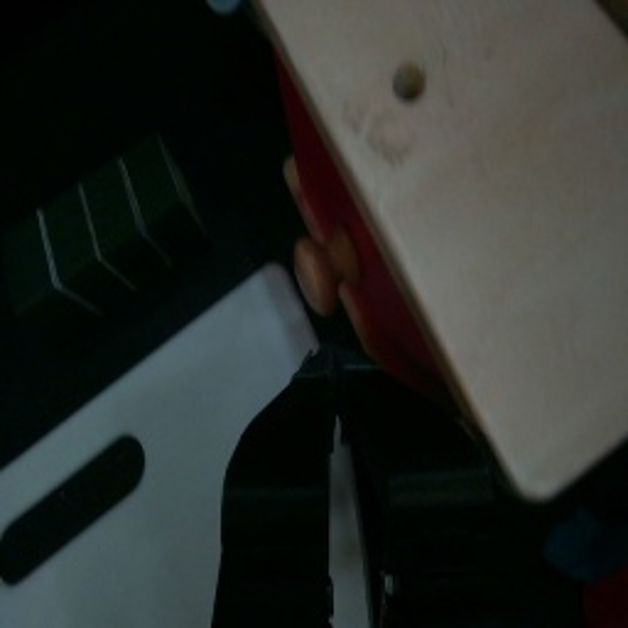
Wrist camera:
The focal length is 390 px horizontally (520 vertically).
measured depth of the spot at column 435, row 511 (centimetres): 7.1
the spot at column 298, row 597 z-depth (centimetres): 6.6
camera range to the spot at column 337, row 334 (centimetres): 17.3
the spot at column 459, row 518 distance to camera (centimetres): 7.1
